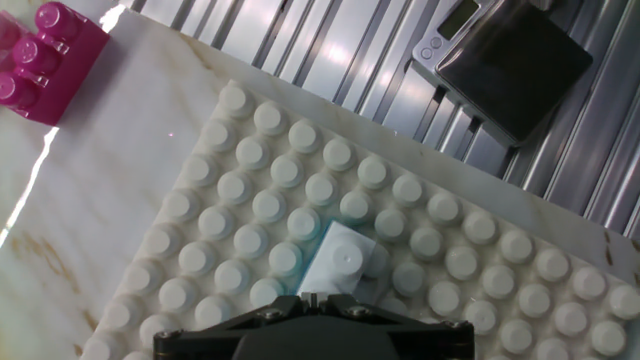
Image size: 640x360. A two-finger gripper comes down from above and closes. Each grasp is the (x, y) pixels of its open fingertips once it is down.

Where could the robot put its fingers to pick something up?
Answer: [[11, 30], [62, 81]]

